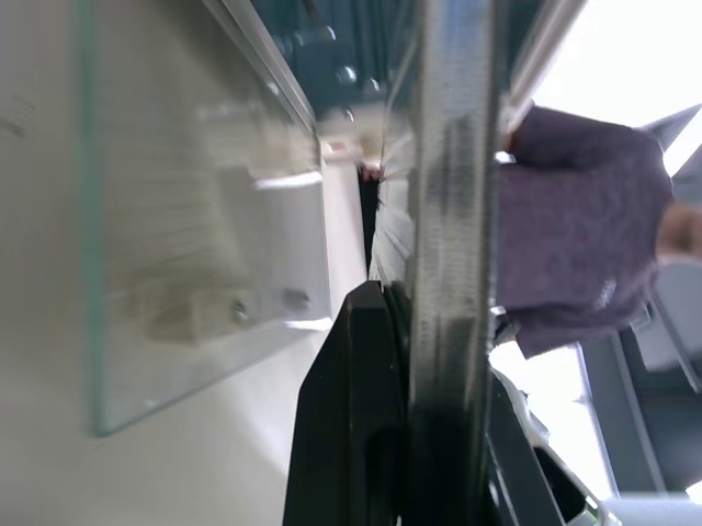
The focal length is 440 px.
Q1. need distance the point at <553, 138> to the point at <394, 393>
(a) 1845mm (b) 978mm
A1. b

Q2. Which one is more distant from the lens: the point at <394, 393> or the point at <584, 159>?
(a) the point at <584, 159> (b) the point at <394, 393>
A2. a

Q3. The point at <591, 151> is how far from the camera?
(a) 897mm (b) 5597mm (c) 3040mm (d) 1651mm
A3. a

